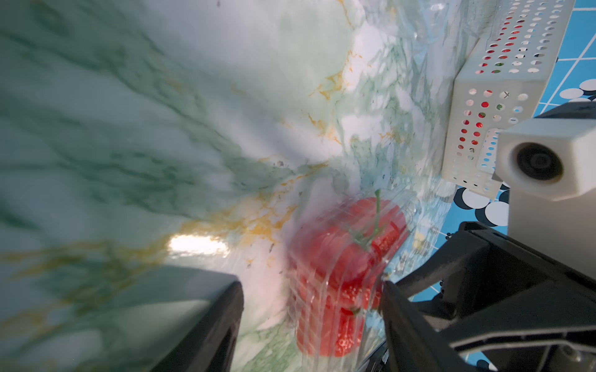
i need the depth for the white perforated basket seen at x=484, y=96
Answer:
25.2 cm
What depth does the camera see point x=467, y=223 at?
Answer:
16.7 cm
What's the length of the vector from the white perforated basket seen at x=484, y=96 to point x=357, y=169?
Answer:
22.2 cm
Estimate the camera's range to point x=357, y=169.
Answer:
14.9 cm
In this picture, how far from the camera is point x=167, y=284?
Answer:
7.4 cm
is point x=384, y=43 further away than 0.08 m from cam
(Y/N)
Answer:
Y
